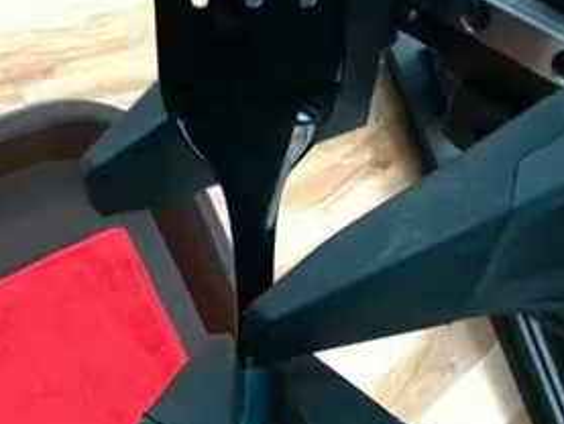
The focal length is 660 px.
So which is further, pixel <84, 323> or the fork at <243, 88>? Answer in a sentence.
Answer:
Seen from the camera, of pixel <84, 323> and the fork at <243, 88> the further one is pixel <84, 323>.
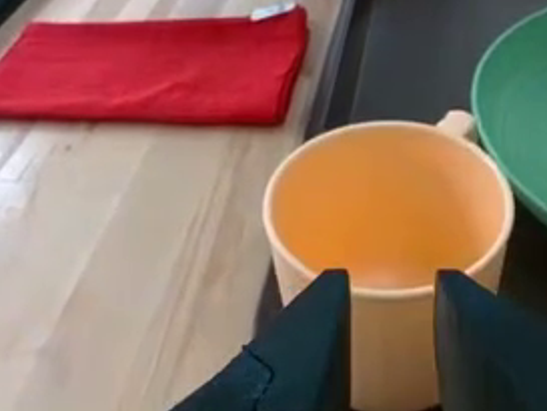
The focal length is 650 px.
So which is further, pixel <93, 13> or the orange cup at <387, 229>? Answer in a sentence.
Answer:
Seen from the camera, of pixel <93, 13> and the orange cup at <387, 229> the further one is pixel <93, 13>.
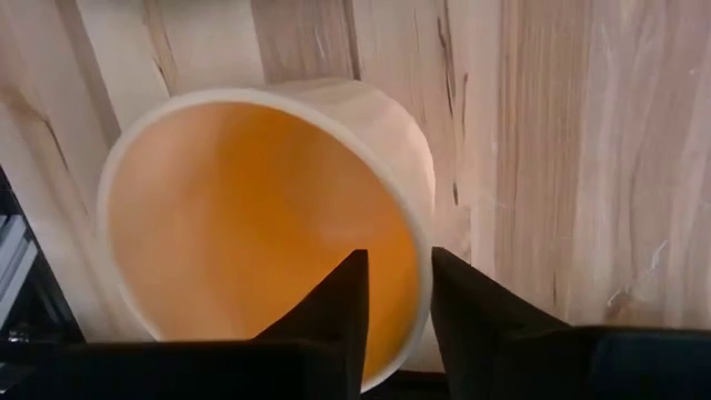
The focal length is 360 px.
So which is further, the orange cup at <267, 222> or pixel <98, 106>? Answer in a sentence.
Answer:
Seen from the camera, of the orange cup at <267, 222> and pixel <98, 106> the further one is pixel <98, 106>.
